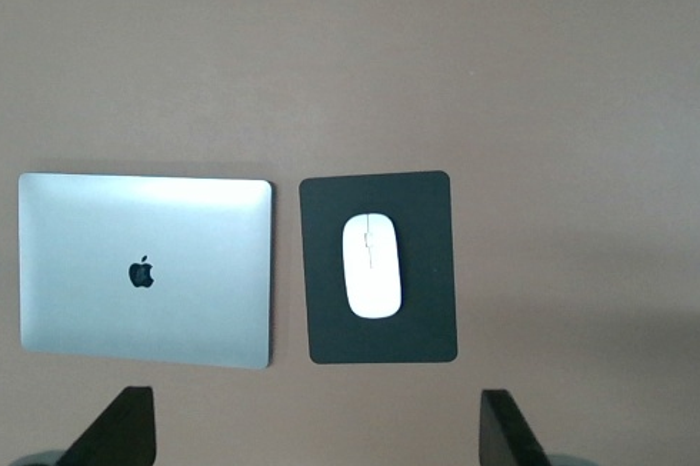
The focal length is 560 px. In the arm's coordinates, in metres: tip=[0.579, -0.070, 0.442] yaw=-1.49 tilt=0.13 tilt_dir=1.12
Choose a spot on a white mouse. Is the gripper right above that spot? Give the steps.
White mouse: pixel (370, 245)
Where the gripper would land: (388, 258)
Error right in the picture ≈ -0.018 m
Error up in the picture ≈ 0.014 m
Picture right, in the arm's axes = (cos(yaw), sin(yaw)) = (cos(-1.49), sin(-1.49)) = (0.081, -0.997)
Picture up, in the arm's axes = (-sin(yaw), cos(yaw)) = (0.997, 0.081)
Move = error right × picture right + error up × picture up = -0.018 × (0.081, -0.997) + 0.014 × (0.997, 0.081) = (0.013, 0.019) m
Goal = tip + move = (0.579, -0.070) + (0.013, 0.019) = (0.592, -0.051) m
Distance to move = √(0.013² + 0.019²) = 0.023 m
Lined up (within 0.02 m)? 0.023 ≥ 0.02, so no
